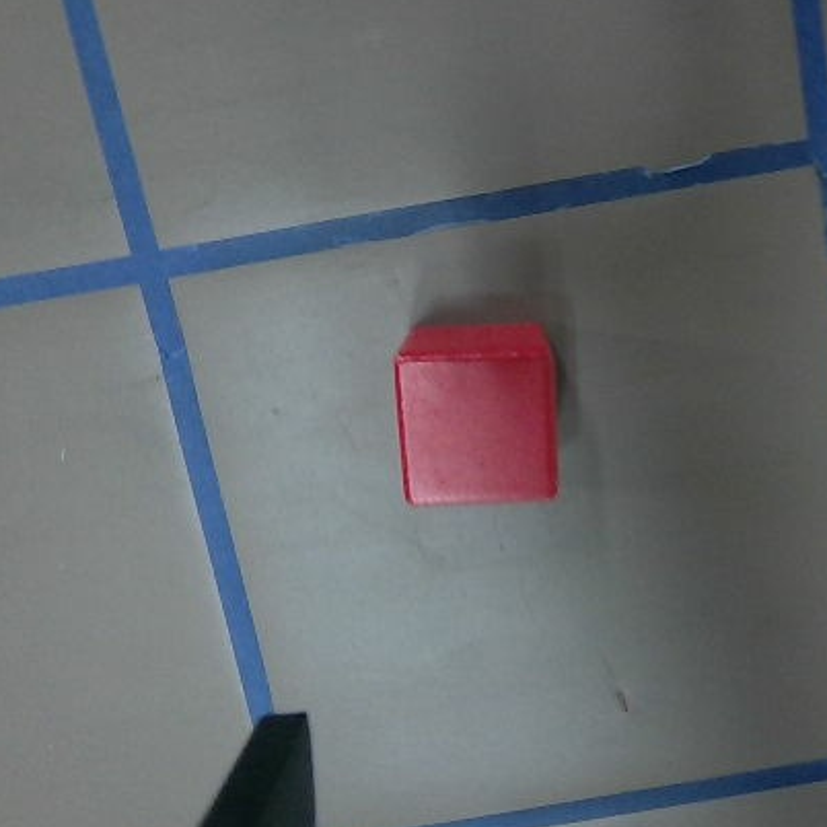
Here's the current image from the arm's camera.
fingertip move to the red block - left: 2.7cm / up: 4.3cm / forward: 13.8cm
